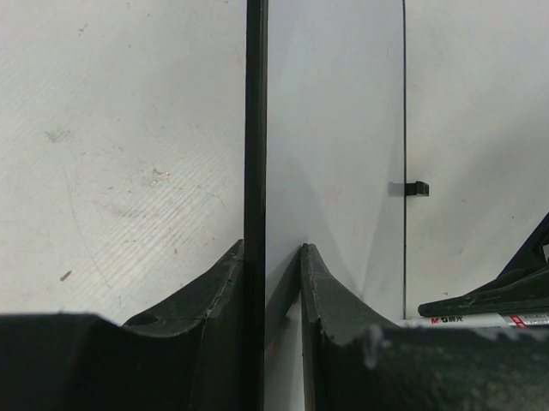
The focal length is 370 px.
Tell me whether the spot at pixel [130, 388] is closer to the camera than the small black clip at [413, 188].
A. Yes B. No
A
Tell me whether the spot at pixel [187, 259] is closer to the camera than the spot at pixel [358, 126].
A. Yes B. No
B
Tell me whether the spot at pixel [269, 312] is closer to the camera than the spot at pixel [97, 304].
A. Yes B. No
A
Tell me whether the spot at pixel [86, 234] is closer to the camera than the spot at pixel [292, 347].
A. No B. Yes
A
